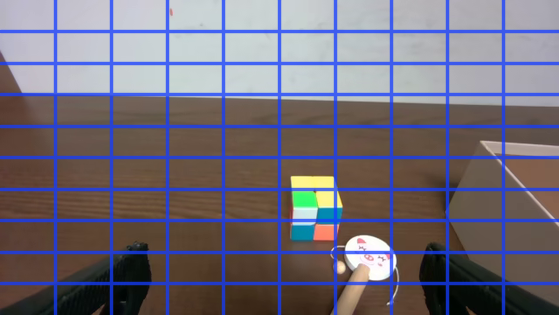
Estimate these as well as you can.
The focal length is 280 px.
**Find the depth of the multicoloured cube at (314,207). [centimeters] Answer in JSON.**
{"answer_cm": 27.9}

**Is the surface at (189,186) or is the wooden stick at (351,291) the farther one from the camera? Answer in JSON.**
{"answer": "surface at (189,186)"}

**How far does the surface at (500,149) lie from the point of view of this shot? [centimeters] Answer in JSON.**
{"answer_cm": 30.8}

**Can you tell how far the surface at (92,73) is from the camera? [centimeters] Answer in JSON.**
{"answer_cm": 59.0}

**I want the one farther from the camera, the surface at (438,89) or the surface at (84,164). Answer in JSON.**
{"answer": "surface at (438,89)"}

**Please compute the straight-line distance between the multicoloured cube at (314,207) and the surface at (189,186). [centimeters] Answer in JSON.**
{"answer_cm": 18.2}

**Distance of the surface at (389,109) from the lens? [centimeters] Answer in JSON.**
{"answer_cm": 58.9}

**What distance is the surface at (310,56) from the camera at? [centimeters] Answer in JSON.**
{"answer_cm": 56.7}

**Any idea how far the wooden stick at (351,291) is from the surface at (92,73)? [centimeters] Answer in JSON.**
{"answer_cm": 64.5}

